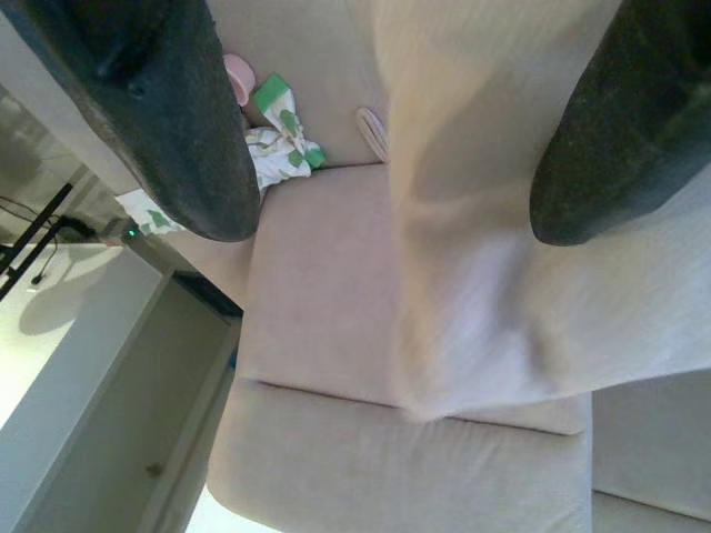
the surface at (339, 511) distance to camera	622 millimetres
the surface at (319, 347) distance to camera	713 millimetres
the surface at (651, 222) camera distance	95 millimetres
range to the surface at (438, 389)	121 millimetres
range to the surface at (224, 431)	727 millimetres
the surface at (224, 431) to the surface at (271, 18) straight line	611 millimetres
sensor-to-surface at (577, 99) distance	80 millimetres
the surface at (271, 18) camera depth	558 millimetres
